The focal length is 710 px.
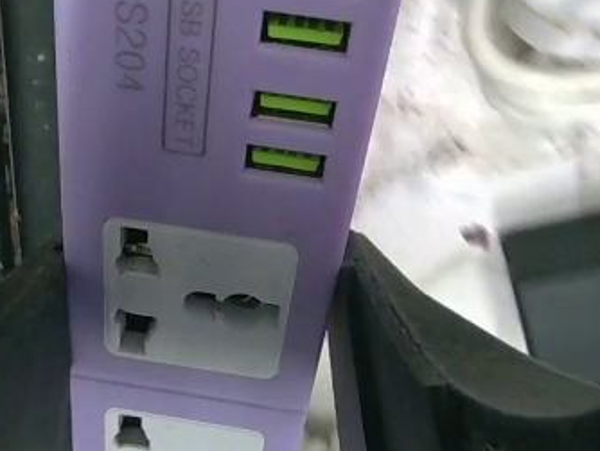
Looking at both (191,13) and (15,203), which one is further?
(15,203)

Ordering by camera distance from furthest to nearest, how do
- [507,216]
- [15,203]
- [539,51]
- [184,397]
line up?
[15,203] > [507,216] > [539,51] > [184,397]

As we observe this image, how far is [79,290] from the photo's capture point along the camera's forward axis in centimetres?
12.8

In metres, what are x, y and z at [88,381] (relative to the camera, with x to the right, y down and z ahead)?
(-0.042, 0.031, 0.141)

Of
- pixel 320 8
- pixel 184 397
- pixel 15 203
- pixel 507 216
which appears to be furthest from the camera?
pixel 15 203

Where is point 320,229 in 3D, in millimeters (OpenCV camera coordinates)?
(3, 0, 118)

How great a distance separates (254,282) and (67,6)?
5.6cm

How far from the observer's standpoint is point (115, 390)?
0.143 m

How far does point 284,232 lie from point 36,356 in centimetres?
4.4

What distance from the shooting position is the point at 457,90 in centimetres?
21.2

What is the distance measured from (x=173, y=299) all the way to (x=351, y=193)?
39 mm

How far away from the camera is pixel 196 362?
13.7cm

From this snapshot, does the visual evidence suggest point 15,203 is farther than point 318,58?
Yes

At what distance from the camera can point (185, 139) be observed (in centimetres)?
10.8

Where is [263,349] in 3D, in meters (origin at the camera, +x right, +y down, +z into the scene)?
(-0.007, 0.023, 0.134)

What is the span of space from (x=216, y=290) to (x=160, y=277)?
0.40 inches

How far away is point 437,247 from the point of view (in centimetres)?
24.5

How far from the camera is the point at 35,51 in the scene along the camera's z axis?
0.220 m

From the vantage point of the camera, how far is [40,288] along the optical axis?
0.363ft

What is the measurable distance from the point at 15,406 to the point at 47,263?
2.9 centimetres

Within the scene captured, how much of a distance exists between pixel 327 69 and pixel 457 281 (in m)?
0.165

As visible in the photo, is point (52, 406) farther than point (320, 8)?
Yes

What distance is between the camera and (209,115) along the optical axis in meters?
0.105
